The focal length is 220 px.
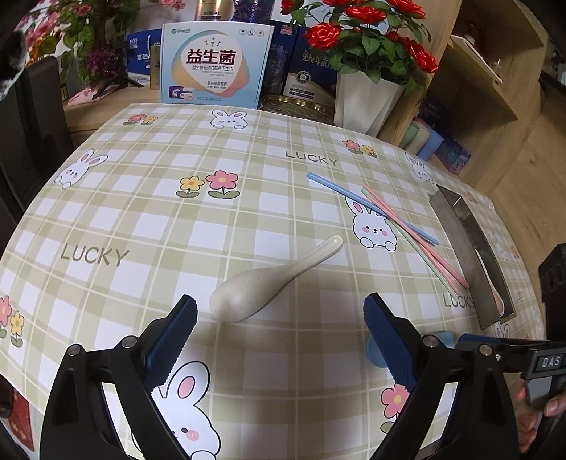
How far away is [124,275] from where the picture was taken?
0.165 metres

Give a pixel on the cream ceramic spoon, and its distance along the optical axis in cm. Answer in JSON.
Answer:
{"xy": [270, 283], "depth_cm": 19.8}

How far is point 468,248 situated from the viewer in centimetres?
26.8

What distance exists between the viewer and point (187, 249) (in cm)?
20.0

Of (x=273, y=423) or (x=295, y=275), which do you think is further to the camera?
(x=295, y=275)

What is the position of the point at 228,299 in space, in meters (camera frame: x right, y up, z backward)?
(-0.045, -0.058, -0.178)

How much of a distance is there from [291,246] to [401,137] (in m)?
0.455

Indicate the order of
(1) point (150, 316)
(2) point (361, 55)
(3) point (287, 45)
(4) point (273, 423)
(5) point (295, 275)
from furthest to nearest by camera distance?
(3) point (287, 45) > (2) point (361, 55) > (5) point (295, 275) > (1) point (150, 316) > (4) point (273, 423)

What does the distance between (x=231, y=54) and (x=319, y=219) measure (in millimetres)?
450

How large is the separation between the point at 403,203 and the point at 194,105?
472mm

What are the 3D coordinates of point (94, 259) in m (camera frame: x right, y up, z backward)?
(-0.188, -0.029, -0.163)

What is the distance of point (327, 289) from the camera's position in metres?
0.208

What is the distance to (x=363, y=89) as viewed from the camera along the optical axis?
1.320 ft

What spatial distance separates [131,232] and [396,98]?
57.8cm

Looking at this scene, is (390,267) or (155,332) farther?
(390,267)

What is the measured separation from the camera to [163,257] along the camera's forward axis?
188 mm

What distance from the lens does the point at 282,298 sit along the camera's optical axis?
19.2 centimetres

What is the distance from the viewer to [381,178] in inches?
14.92
